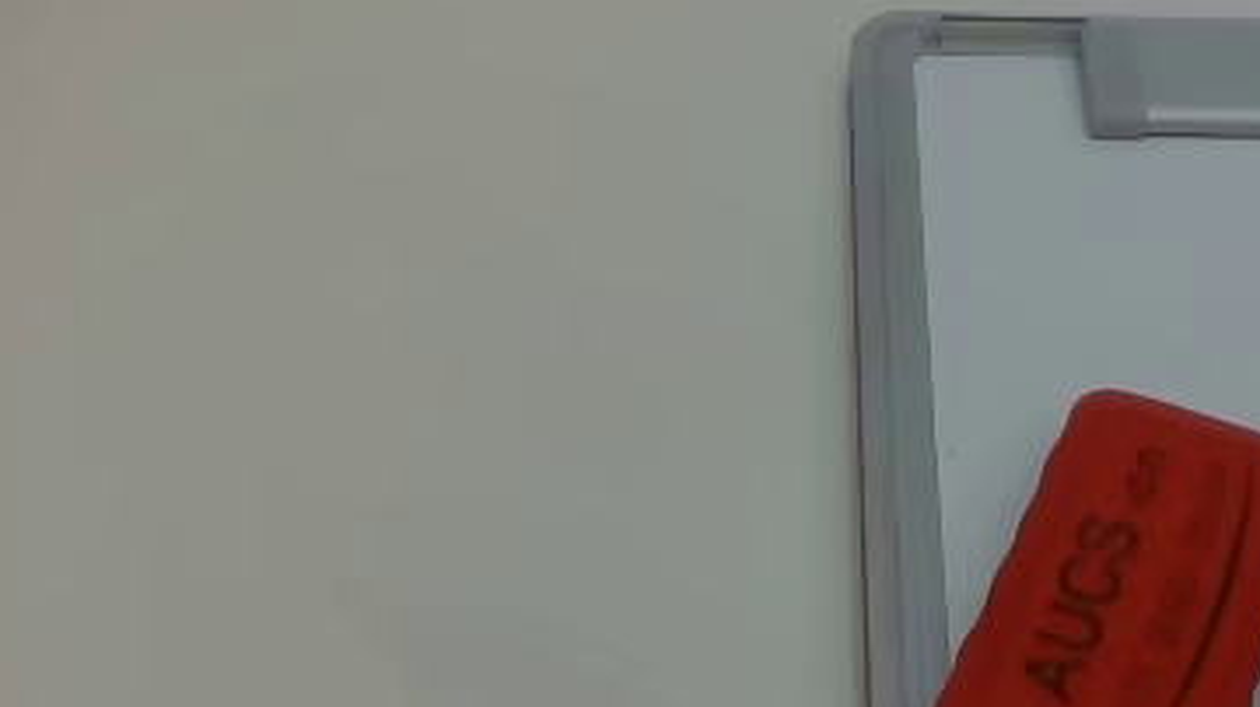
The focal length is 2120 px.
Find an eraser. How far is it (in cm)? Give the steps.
Location: (1132, 631)
Endpoints: (995, 581), (1258, 677)
Span in the image = √((1258 − 995)² + (677 − 581)²) = 280 px
Real span ≈ 5.6 cm
Depth = focal length × real span ÷ span in the image = 2120 × 5.6 ÷ 280 = 42.4 cm
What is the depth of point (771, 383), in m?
0.51
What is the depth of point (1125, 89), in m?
0.57
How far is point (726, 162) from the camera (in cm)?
56.0
